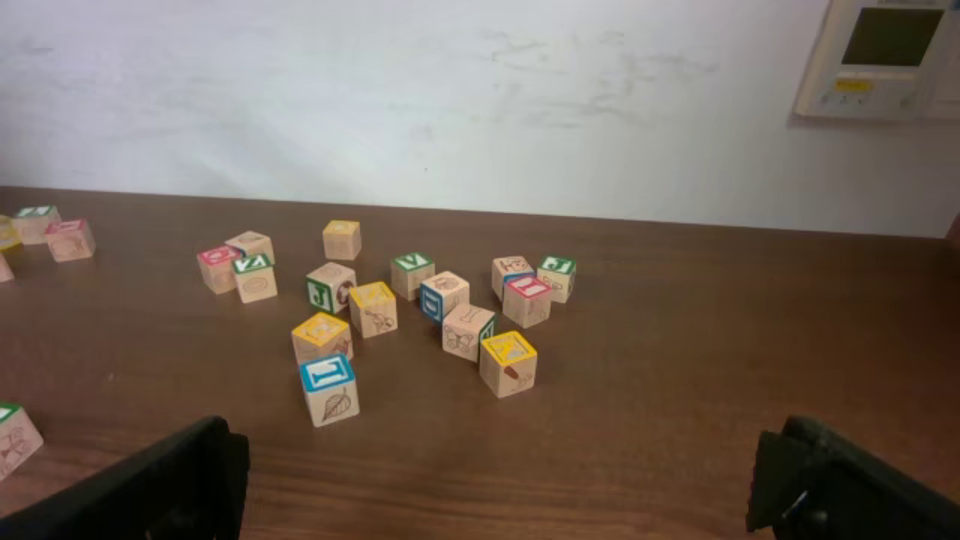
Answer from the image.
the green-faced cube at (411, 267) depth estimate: 434 mm
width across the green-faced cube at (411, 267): 36 mm
